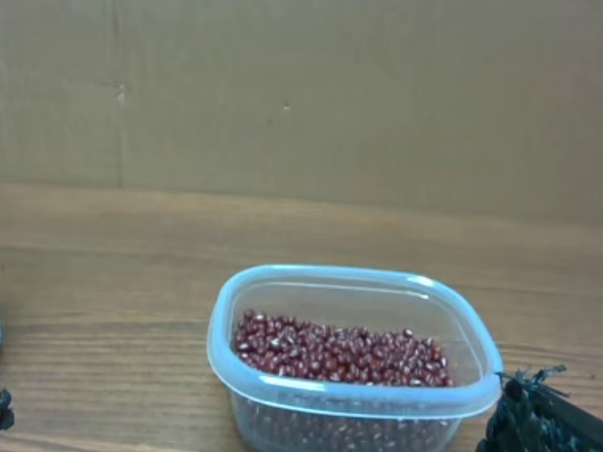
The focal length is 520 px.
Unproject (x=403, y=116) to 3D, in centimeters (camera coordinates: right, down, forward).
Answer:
(11.4, -12.4, 59.4)

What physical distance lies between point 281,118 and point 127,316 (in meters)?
0.297

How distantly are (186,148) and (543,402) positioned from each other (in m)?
0.555

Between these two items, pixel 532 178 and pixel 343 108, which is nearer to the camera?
pixel 343 108

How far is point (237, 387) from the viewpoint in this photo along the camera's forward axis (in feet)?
0.833

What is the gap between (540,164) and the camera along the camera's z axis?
627 millimetres

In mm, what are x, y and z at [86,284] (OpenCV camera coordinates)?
(-184, 50, 424)

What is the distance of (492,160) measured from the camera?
0.622 metres

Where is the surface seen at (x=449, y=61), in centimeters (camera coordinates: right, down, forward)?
(15.8, -17.8, 56.9)

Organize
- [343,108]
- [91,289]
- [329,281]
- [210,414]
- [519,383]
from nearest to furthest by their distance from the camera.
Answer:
[519,383] → [210,414] → [329,281] → [91,289] → [343,108]

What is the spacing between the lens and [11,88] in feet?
1.831

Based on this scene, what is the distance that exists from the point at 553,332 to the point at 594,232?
24.8cm

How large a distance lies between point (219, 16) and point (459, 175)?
32.9cm

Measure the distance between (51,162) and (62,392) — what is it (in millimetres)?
369

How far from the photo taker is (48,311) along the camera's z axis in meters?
0.386

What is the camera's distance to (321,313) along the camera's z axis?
13.95 inches

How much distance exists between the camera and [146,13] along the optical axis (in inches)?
20.93

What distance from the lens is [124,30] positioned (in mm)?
538

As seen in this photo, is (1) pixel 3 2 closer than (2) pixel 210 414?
No

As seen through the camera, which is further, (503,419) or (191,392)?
(191,392)

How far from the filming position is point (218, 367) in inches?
10.28

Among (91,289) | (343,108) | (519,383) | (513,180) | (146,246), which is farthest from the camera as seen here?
(513,180)

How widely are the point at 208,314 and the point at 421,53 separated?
362mm
